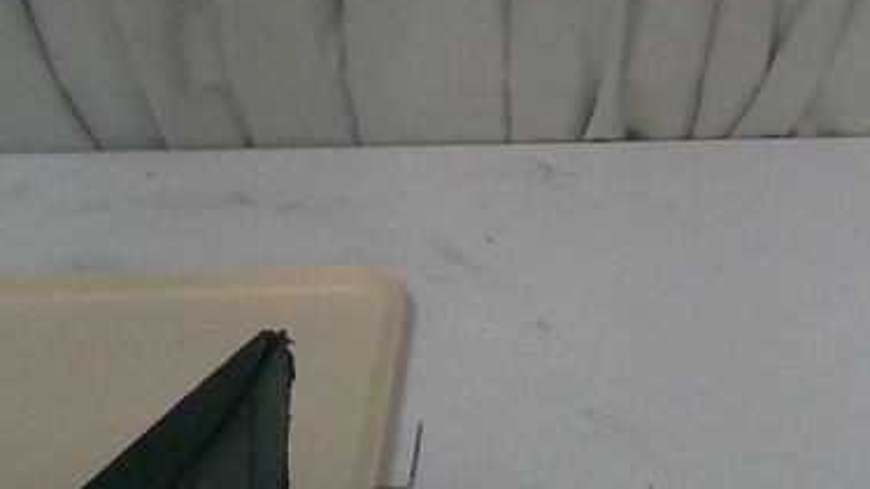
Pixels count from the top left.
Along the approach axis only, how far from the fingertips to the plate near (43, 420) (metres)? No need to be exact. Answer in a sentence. Ignoring sideways offset, the plate near (43, 420) is ahead of the fingertips along the gripper's axis by 0.22 m.
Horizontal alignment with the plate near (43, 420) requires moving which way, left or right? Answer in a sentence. To line up with the plate near (43, 420), the gripper must shift left.
